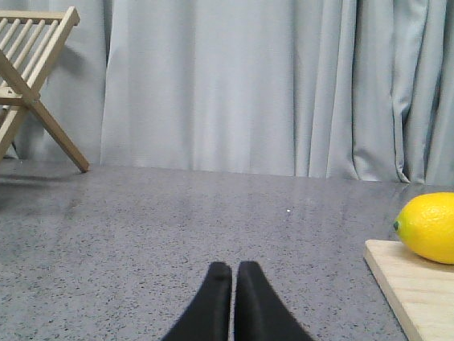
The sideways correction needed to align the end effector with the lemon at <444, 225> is 7.2 in to the right.
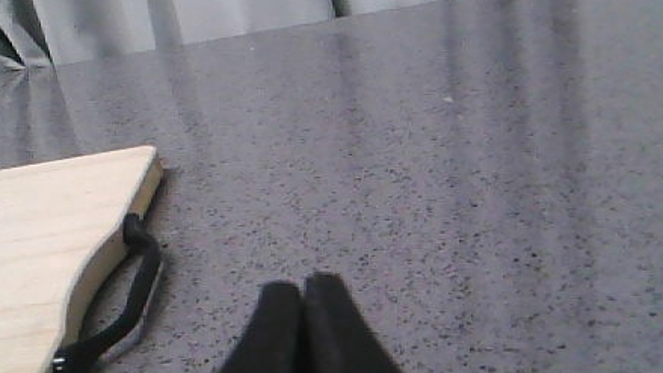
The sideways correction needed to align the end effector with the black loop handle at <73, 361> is 3.3 in to the left.
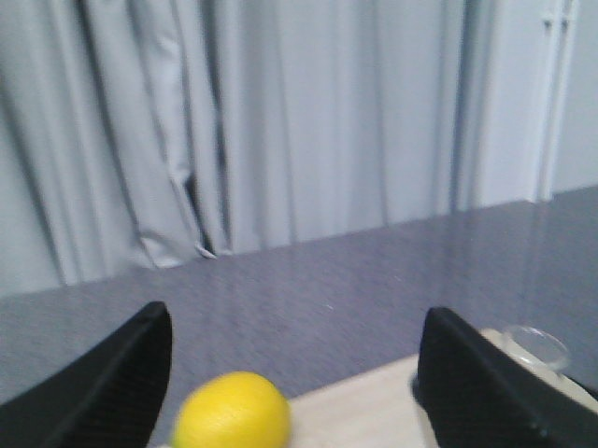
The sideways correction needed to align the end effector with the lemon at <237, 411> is 1.5 in to the left.
